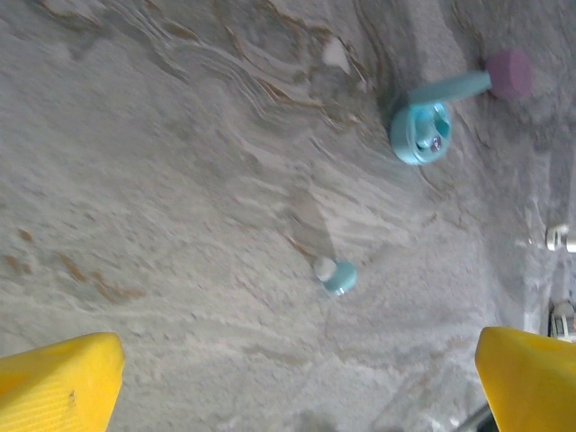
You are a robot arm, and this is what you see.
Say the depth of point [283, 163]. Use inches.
7.2
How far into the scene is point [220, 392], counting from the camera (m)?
0.165
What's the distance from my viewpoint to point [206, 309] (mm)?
158
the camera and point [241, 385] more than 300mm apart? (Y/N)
N
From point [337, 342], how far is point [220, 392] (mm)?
80
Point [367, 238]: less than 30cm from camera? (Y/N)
Y
